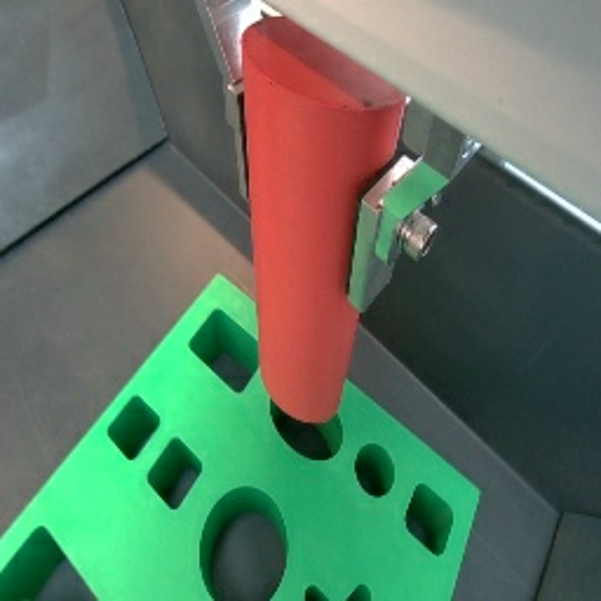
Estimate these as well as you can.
[INFO] the point at (x=50, y=320) distance from lens: 33.6 cm
[INFO] viewer distance to the point at (x=581, y=278): 22.8 cm
[INFO] viewer distance to the point at (x=196, y=191): 42.0 cm
